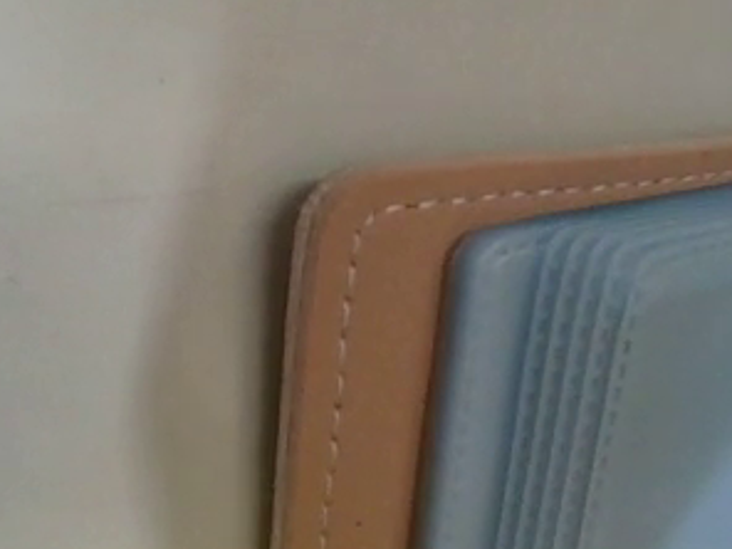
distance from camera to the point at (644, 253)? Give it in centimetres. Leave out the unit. 7.6
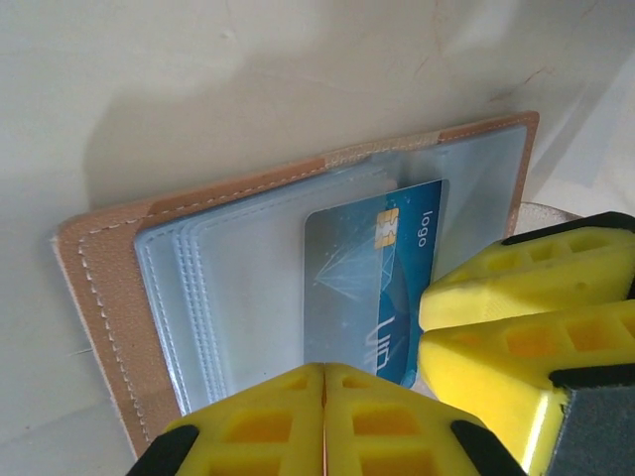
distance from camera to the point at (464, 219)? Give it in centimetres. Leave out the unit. 13.5
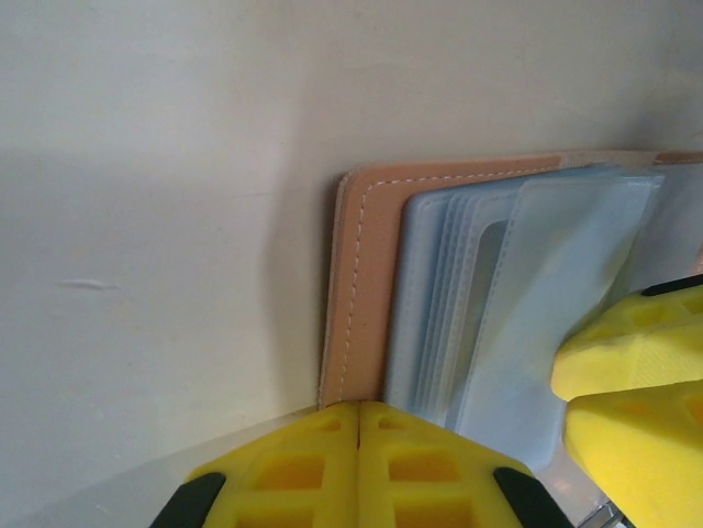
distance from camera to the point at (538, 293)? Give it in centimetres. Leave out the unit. 10.0
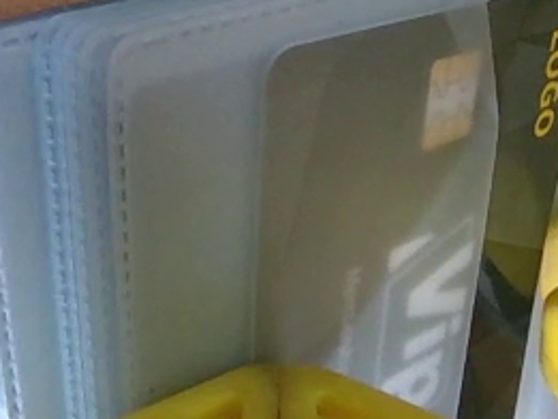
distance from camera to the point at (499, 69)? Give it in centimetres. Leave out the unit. 10.2
